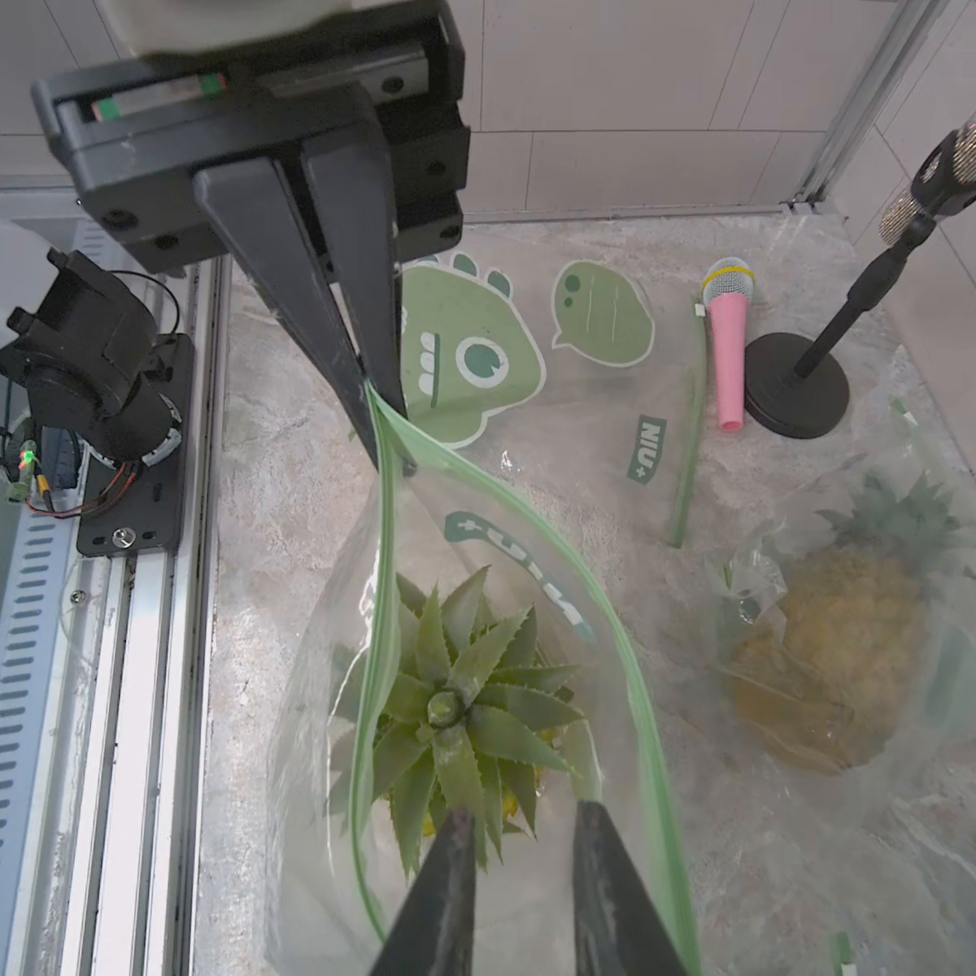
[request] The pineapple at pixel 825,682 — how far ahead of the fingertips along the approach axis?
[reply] 19.9cm
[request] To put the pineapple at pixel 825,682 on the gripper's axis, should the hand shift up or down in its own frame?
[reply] down
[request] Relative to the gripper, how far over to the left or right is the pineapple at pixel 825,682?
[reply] 18.6cm right
